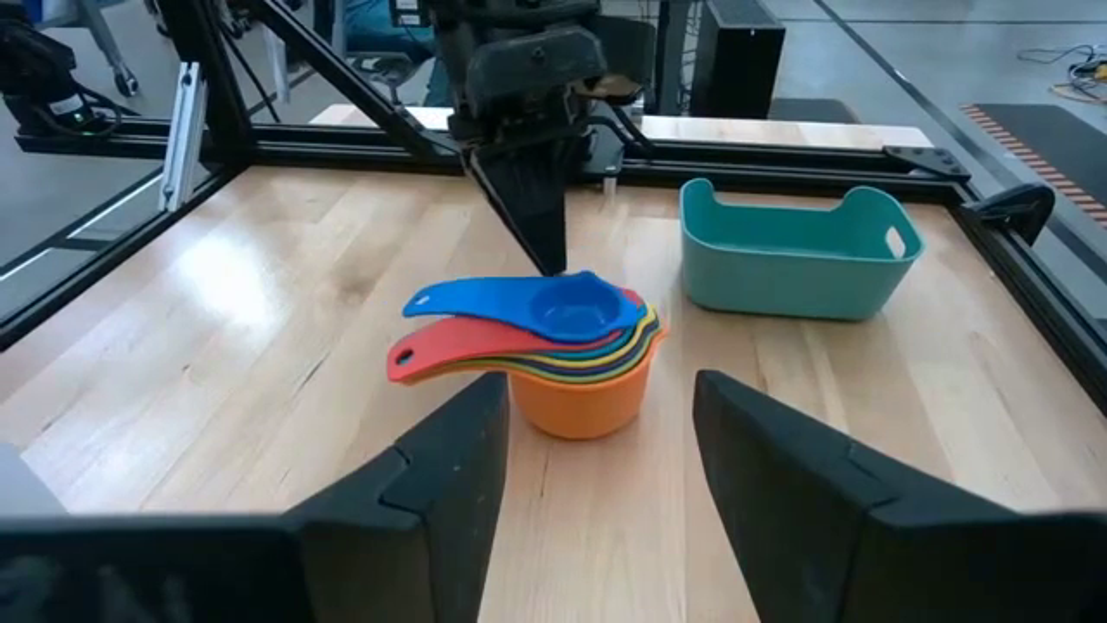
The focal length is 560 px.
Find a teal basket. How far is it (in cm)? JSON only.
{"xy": [796, 260], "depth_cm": 35.7}
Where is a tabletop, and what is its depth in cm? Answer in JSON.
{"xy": [346, 217], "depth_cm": 52.2}
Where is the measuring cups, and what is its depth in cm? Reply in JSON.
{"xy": [580, 371], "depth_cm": 28.1}
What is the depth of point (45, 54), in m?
0.614
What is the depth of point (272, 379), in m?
0.361
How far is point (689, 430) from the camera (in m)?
0.322
